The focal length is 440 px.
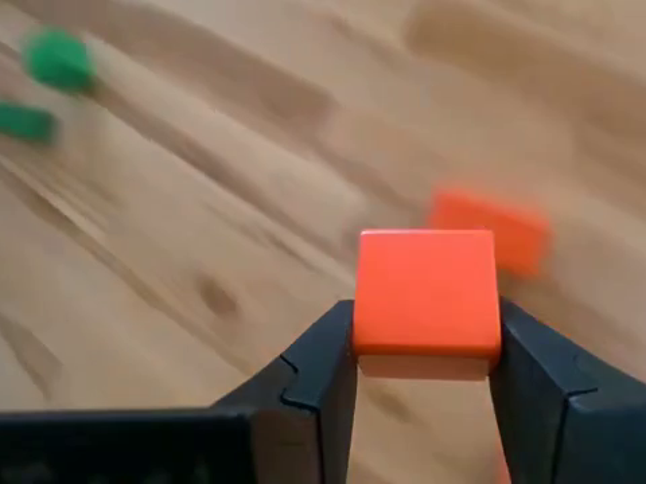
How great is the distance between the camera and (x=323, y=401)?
66 mm

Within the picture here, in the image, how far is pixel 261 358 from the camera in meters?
0.28

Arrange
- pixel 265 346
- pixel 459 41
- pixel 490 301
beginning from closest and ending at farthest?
pixel 490 301, pixel 459 41, pixel 265 346

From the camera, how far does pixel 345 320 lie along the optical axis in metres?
0.09

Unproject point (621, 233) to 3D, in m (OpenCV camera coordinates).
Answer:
(0.149, -0.004, 0.202)

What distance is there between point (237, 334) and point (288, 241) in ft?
0.23

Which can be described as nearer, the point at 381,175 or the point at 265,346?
the point at 381,175

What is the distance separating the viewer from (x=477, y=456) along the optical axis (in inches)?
8.81

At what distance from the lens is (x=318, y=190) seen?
275 millimetres

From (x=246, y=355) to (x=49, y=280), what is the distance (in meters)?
0.19

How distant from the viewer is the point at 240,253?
0.29 metres

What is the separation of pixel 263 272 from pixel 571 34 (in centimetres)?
22.5

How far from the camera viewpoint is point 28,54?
1.146 ft

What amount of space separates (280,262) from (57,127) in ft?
0.77

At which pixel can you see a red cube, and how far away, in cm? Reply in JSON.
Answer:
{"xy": [427, 291], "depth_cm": 8.8}

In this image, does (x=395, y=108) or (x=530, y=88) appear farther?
(x=395, y=108)

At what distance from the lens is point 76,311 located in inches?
13.86

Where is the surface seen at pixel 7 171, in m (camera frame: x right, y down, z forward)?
(-0.262, -0.059, 0.398)

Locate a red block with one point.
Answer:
(490, 230)
